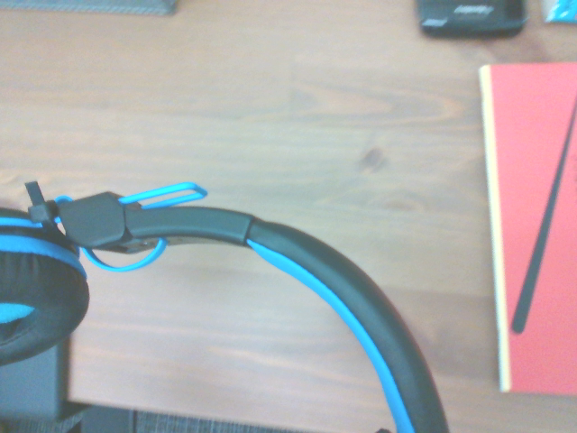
The point at (170, 101) appears at a camera distance of 32 cm.
Measured point to point, the point at (170, 101) and the point at (303, 109) are 8 cm apart.
The estimated depth of the point at (458, 378) from the camera is 28 cm.
The actual distance between the point at (91, 324) and the point at (74, 197) is close to 7 cm.
The camera sees the point at (303, 109) at a depth of 31 cm.
From the lens, the point at (146, 36) is about 32 cm away.
The depth at the point at (324, 209) is 30 cm.
